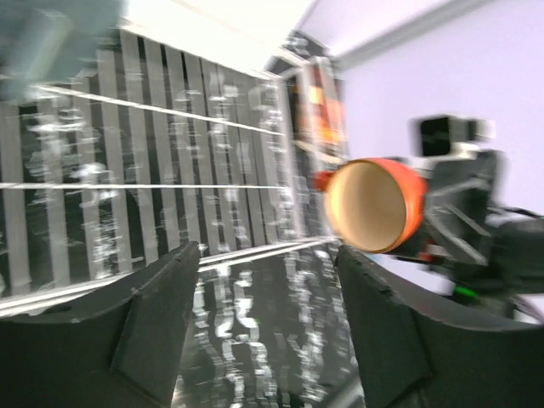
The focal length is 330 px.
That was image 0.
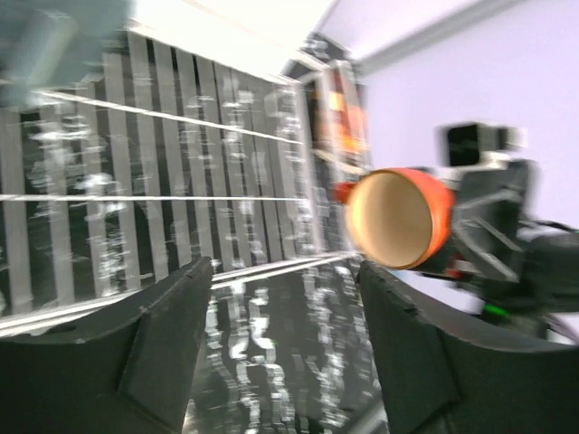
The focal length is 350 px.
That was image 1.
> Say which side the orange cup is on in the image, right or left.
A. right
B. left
A
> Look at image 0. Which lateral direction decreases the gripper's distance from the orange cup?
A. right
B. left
A
